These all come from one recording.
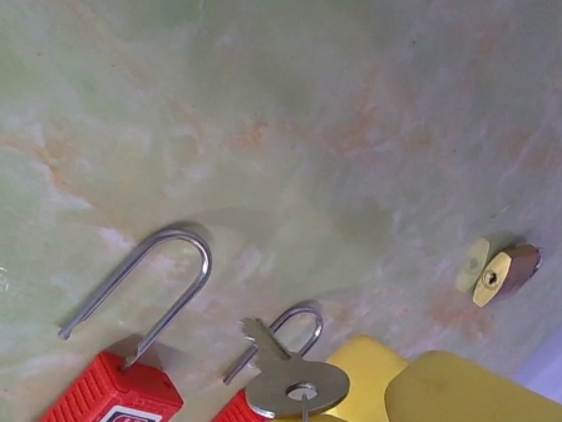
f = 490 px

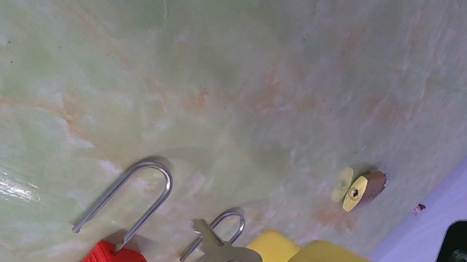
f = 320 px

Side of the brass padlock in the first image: right.
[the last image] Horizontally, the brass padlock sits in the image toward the right.
